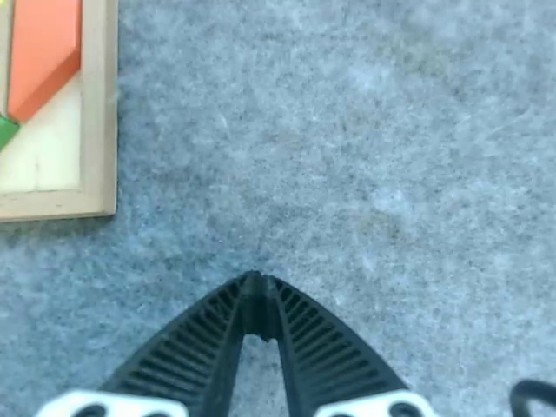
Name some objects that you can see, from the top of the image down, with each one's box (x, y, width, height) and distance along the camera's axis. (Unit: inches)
1. orange wooden block: [8, 0, 75, 122], 5.6 in
2. wooden puzzle tray: [0, 0, 117, 222], 5.8 in
3. green wooden block: [0, 116, 19, 33], 5.5 in

